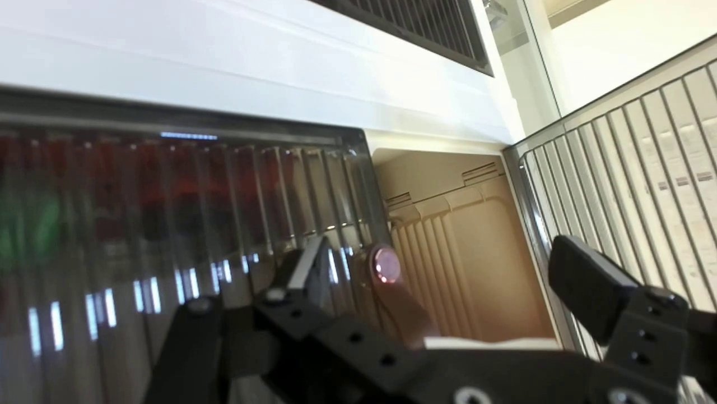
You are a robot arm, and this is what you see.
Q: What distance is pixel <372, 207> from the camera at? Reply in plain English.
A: Somewhere near 0.190 m.
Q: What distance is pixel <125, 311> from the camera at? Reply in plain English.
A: Somewhere near 0.115 m.
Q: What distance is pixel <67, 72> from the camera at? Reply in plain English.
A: Somewhere near 0.116 m.
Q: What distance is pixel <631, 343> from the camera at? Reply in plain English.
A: Somewhere near 0.089 m.
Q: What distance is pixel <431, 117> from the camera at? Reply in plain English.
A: Somewhere near 0.254 m.
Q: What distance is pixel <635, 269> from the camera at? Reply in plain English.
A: Somewhere near 0.264 m.
